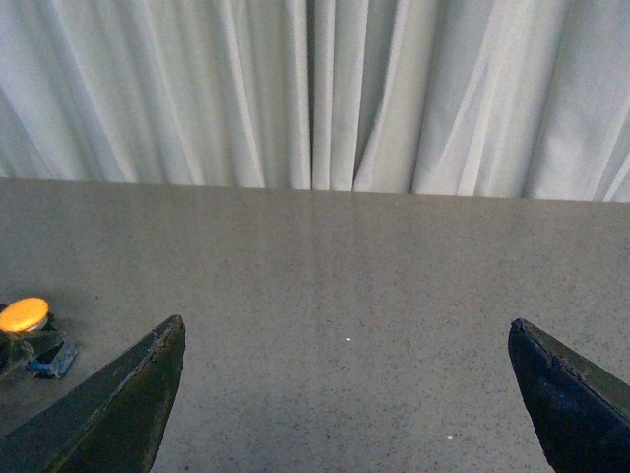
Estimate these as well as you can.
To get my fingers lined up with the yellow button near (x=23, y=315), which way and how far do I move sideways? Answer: 27 centimeters left, roughly.
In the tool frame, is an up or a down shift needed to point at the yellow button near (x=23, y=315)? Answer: It's down.
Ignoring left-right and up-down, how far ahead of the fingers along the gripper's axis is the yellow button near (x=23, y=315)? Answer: Around 19 centimeters to go.
